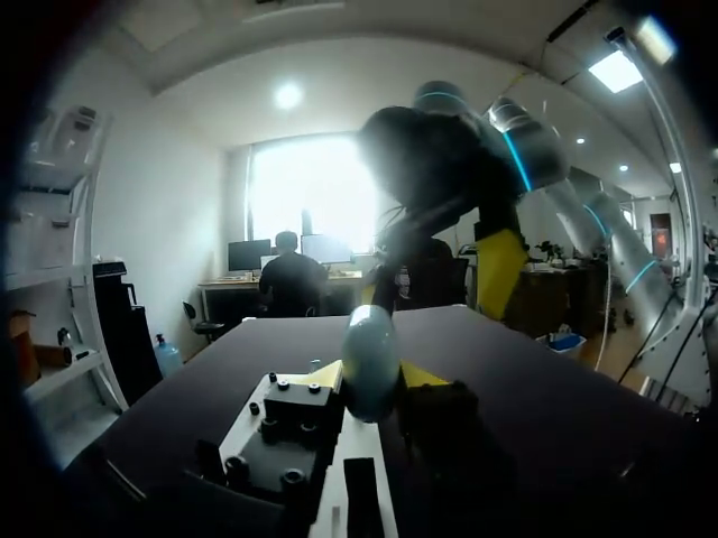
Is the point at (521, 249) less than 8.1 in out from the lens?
Yes
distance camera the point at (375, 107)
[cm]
205.6 cm
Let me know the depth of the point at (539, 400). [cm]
19.7 cm
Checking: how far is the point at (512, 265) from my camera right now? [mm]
97 mm
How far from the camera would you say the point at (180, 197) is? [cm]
164.1 cm
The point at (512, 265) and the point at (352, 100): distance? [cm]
254.0 cm
